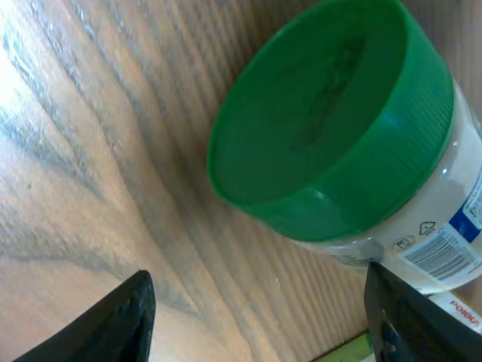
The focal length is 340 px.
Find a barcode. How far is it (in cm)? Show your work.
Pixel: (444, 257)
Opposite edges: (424, 271), (466, 241)
Span in pixels = sqrt((466 - 424)^2 + (271 - 241)^2) = 52 px
Physical span: about 1.4 cm
Depth = focal length * physical span / span in pixels = 340 * 1.4 / 52 = 9.2 cm
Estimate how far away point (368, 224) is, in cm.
8.5
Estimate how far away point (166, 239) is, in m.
0.132
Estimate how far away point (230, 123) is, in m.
0.113
